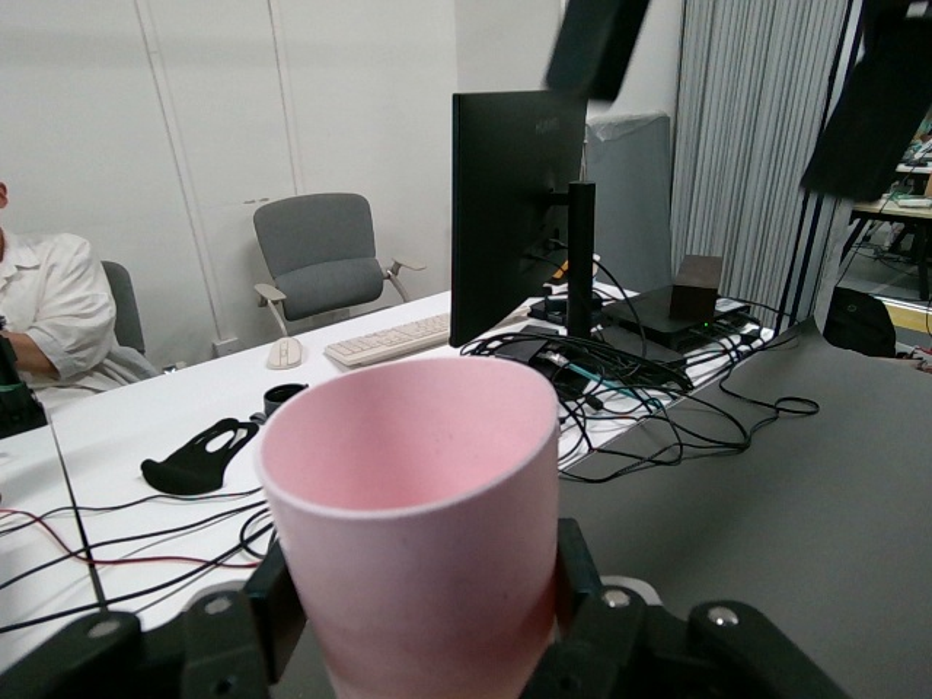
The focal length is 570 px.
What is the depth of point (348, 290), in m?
2.15
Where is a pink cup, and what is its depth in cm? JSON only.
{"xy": [409, 472], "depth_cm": 16.3}
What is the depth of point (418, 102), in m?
2.39
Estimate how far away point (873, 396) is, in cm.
90.2
